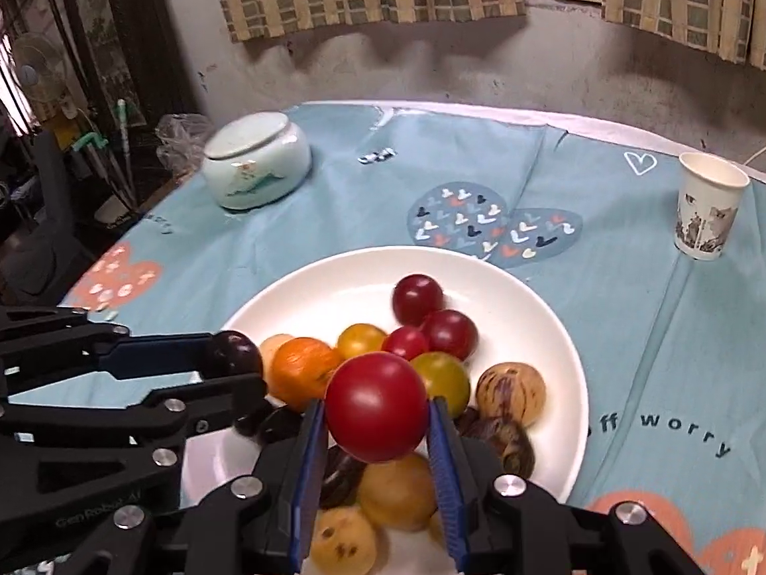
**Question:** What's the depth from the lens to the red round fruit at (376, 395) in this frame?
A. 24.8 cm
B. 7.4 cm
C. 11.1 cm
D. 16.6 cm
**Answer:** C

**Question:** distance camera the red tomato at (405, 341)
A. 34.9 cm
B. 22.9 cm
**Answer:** B

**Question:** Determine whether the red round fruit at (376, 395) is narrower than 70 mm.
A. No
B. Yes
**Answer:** B

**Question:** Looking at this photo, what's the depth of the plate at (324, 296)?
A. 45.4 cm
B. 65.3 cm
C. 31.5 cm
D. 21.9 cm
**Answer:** C

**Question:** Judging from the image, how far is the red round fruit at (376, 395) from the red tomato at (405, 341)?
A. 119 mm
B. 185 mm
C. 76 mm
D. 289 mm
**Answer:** A

